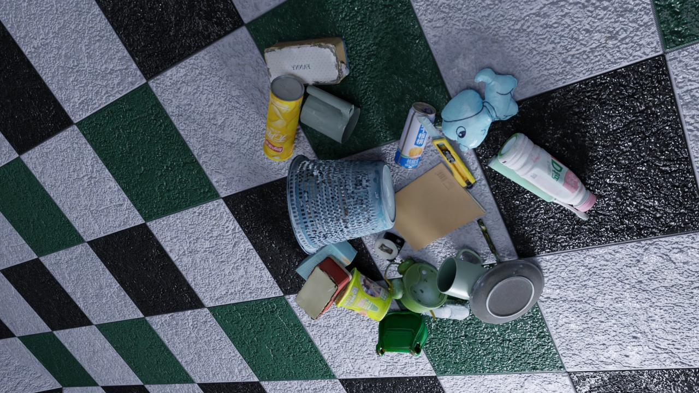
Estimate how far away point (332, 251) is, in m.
1.295
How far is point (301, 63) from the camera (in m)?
1.006
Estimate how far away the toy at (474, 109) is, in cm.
95.6
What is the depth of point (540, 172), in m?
0.925
